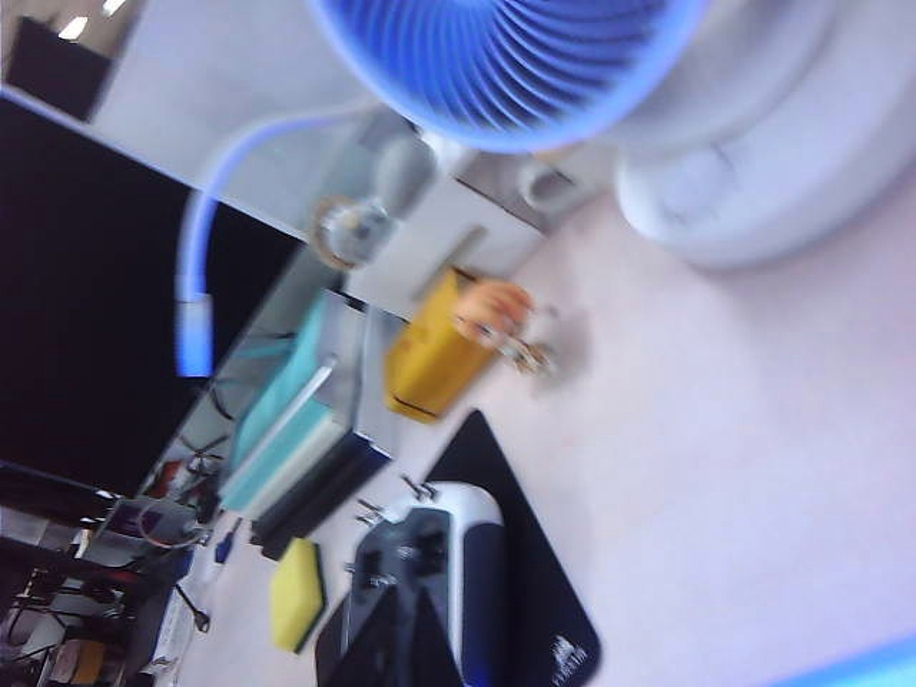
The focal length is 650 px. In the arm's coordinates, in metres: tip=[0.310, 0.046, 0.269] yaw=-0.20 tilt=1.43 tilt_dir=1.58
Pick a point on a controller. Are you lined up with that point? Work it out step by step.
Controller: at (430, 566)
Where the gripper would land, going straight down: right of the picture
Offset right in the picture ≈ -0.291 m
Offset up in the picture ≈ 0.162 m
Picture right, in the arm's axes = (cos(yaw), sin(yaw)) = (cos(-0.20), sin(-0.20)) = (0.980, -0.199)
Picture up, in the arm's axes = (-sin(yaw), cos(yaw)) = (0.199, 0.980)
Move = offset right × picture right + offset up × picture up = -0.291 × (0.980, -0.199) + 0.162 × (0.199, 0.980) = (-0.253, 0.217) m
Goal = tip + move = (0.310, 0.046) + (-0.253, 0.217) = (0.057, 0.263) m
Length of the move = √((-0.253)² + 0.217²) = 0.333 m
Lined up (within 0.02 m)? 0.333 ≥ 0.02, so no
